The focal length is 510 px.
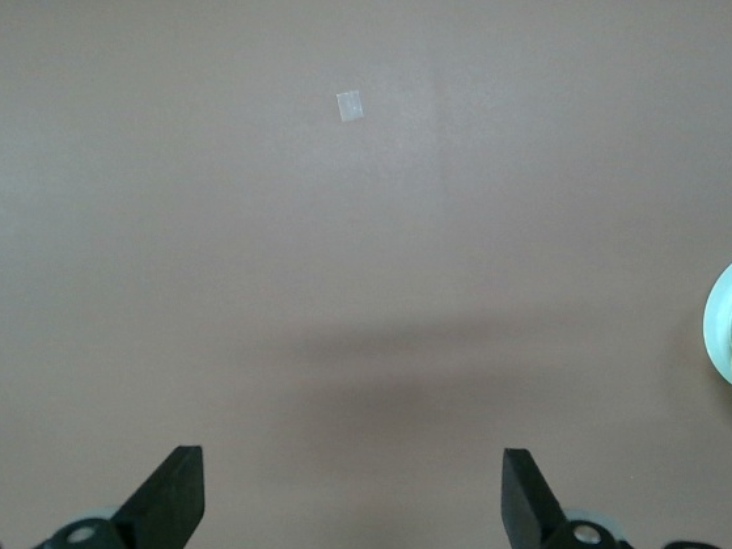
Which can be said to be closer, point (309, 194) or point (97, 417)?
point (309, 194)

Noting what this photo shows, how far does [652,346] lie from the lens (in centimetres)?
54.9

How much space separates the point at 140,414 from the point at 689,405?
63.7 cm

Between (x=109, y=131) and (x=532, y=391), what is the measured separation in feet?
1.821

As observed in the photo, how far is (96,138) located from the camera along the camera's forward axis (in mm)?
571

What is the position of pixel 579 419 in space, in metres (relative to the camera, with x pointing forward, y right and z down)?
(0.567, 0.243, 0.165)

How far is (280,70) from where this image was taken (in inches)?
21.31

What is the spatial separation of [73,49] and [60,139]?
0.324 ft

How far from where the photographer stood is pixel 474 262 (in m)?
0.553

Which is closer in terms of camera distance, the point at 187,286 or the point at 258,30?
the point at 258,30

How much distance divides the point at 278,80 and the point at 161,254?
9.25 inches

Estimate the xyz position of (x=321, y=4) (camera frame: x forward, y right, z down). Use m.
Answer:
(0.527, -0.047, -0.283)

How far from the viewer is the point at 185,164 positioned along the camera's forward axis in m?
0.567

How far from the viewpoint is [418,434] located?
1.928ft

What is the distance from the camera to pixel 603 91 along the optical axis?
0.514 metres

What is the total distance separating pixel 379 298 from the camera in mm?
569

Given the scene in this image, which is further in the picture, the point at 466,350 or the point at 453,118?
the point at 466,350

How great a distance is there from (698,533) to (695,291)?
0.928 ft

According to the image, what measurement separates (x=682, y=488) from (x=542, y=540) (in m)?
0.588

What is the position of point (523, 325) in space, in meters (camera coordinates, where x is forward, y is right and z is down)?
(0.559, 0.175, 0.057)

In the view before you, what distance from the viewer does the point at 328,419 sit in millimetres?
596
